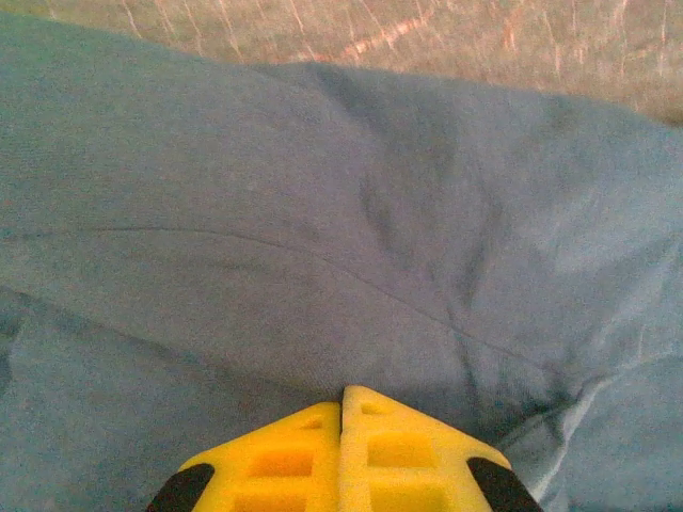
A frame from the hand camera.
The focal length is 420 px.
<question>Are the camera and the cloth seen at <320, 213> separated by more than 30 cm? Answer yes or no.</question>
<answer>No</answer>
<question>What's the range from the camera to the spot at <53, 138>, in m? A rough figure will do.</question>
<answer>About 0.13 m</answer>
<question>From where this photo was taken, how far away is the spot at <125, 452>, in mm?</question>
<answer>About 135 mm</answer>
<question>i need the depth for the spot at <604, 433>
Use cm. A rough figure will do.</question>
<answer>About 16 cm</answer>
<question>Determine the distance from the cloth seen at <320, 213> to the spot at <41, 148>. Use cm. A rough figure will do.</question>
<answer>About 9 cm</answer>
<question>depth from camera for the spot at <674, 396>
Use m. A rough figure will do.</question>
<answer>About 0.17 m</answer>
